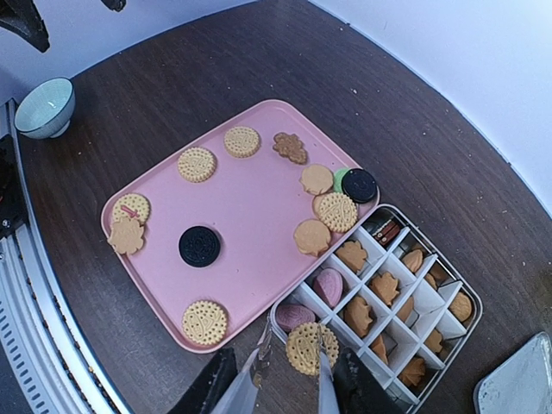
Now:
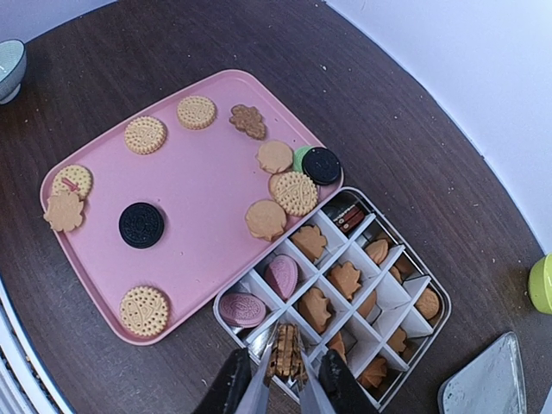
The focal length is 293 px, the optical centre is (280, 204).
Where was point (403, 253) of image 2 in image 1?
[436, 261]
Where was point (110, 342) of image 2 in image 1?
[172, 352]
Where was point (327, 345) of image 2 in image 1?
[370, 347]
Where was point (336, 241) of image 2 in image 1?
[376, 254]
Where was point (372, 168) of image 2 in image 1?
[405, 184]
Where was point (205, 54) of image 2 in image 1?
[244, 86]
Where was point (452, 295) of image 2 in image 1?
[484, 298]
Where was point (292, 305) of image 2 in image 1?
[337, 313]
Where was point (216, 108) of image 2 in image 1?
[259, 137]
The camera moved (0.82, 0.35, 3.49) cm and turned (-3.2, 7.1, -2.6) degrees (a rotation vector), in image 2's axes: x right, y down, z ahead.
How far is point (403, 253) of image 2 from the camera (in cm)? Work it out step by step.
Same point in image 1: (436, 261)
Lens distortion: too large to triangulate
Estimated depth ≈ 28.9 cm
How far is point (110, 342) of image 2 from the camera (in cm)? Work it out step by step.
Same point in image 1: (172, 352)
Lens distortion: too large to triangulate
Estimated depth ≈ 22.5 cm
